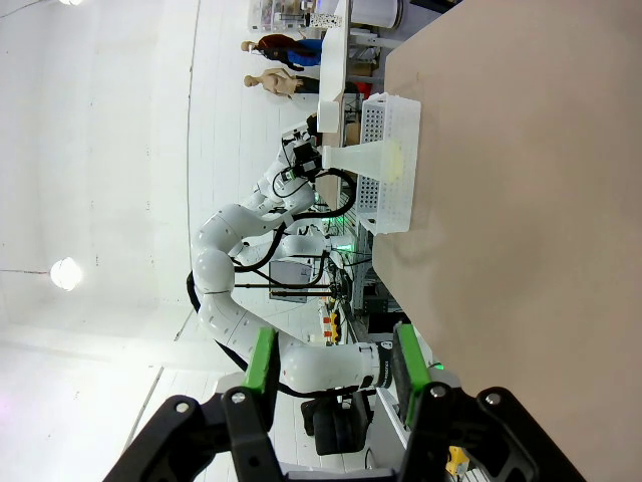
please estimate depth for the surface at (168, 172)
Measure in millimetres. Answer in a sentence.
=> Seen from the camera, the surface at (168, 172) lies at a depth of 3787 mm.
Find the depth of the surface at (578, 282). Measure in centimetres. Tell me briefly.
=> The surface at (578, 282) is at a depth of 28.0 cm.
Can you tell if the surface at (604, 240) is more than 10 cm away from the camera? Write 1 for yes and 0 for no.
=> 1
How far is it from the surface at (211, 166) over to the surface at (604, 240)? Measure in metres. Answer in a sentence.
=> The segment joining the surface at (211, 166) and the surface at (604, 240) has a length of 4.018 m.
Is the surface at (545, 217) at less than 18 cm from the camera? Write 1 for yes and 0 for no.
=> 0
